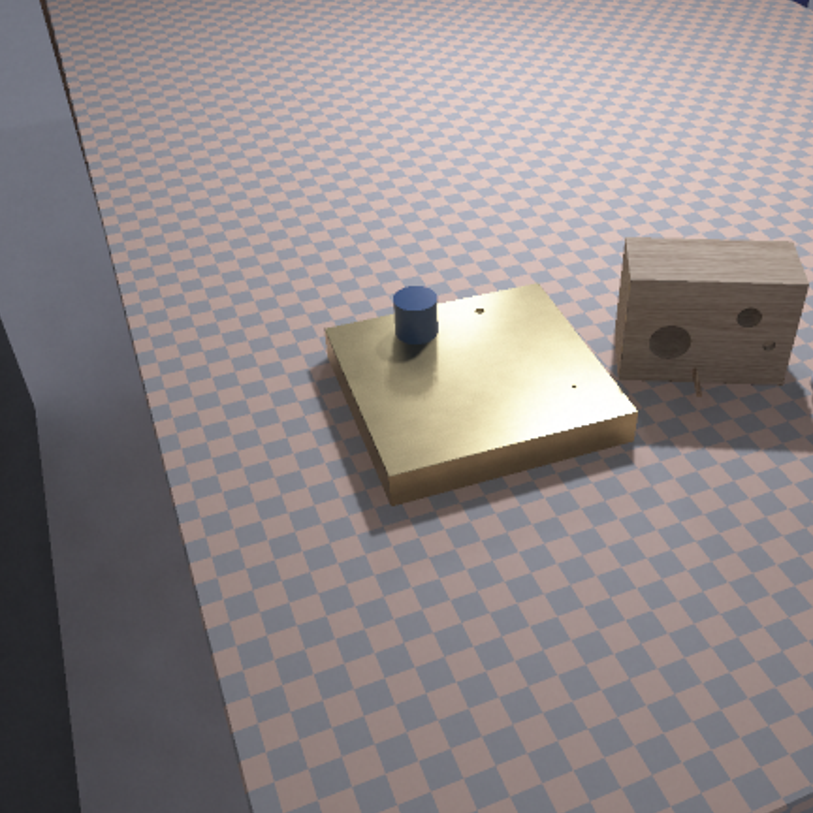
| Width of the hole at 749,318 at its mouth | 20 mm |
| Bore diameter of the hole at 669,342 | 35 mm |
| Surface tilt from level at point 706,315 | 90 deg |
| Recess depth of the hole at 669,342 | 23 mm |
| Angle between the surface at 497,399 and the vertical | 90 deg |
